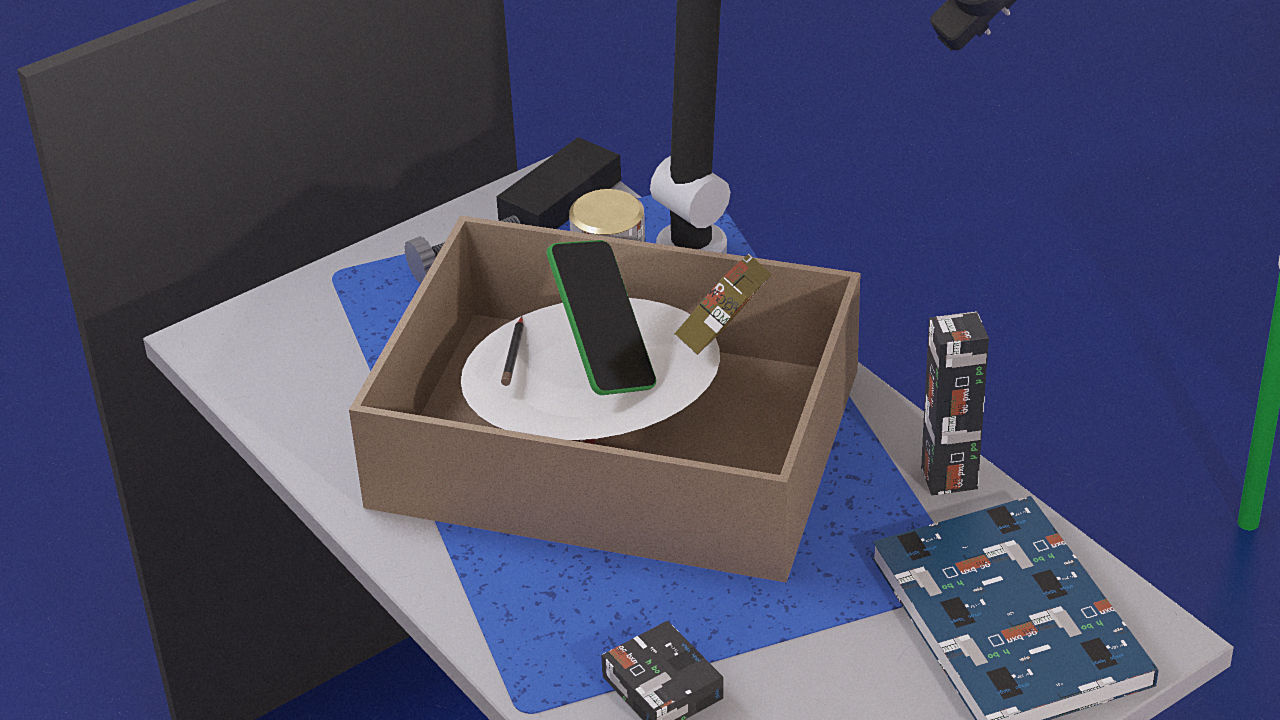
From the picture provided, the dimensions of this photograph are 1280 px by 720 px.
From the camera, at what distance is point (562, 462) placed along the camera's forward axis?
210.6cm

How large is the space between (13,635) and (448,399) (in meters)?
1.10

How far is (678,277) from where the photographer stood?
2321 millimetres

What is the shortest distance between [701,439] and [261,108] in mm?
638

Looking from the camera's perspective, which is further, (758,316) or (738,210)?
(738,210)

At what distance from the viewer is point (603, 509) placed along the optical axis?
212.9 centimetres

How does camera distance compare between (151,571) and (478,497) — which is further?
(151,571)

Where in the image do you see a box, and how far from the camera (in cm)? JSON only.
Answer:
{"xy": [559, 184], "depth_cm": 254.1}

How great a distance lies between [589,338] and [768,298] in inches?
8.35

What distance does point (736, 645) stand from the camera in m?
2.07

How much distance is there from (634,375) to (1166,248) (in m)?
1.74

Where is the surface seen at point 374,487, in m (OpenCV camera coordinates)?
(-0.242, 0.116, 2.194)

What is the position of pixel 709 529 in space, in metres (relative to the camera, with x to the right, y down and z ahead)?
(0.061, 0.149, 2.107)

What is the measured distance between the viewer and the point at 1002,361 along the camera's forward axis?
3.52 metres

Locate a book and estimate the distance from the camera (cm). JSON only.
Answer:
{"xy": [1013, 615], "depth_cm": 205.2}

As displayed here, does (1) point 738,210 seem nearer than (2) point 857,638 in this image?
No

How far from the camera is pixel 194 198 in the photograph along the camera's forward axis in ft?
8.39

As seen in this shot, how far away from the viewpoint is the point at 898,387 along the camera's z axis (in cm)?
348.7

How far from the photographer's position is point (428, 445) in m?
2.14
